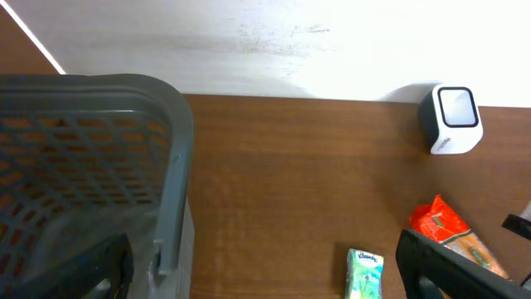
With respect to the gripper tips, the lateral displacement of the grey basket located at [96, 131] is one hundred seventy-nine millimetres left.
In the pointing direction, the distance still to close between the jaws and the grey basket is one hundred ninety-one millimetres.
